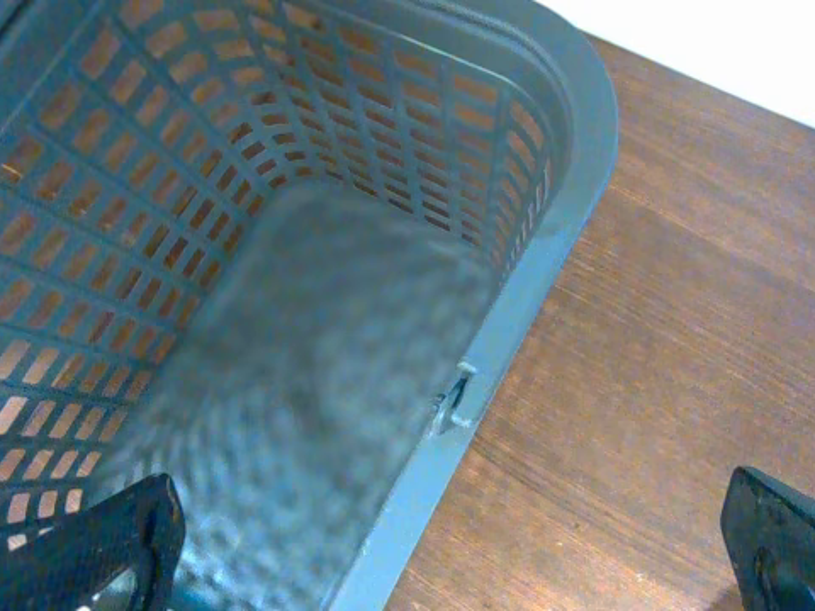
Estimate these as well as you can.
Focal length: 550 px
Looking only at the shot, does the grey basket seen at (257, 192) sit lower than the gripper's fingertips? no
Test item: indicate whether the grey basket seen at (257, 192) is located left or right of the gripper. left
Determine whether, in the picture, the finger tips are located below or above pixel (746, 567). above
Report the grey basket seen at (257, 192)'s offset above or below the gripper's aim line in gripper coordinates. 4.9 cm down
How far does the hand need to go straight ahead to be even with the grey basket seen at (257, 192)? 40.3 cm
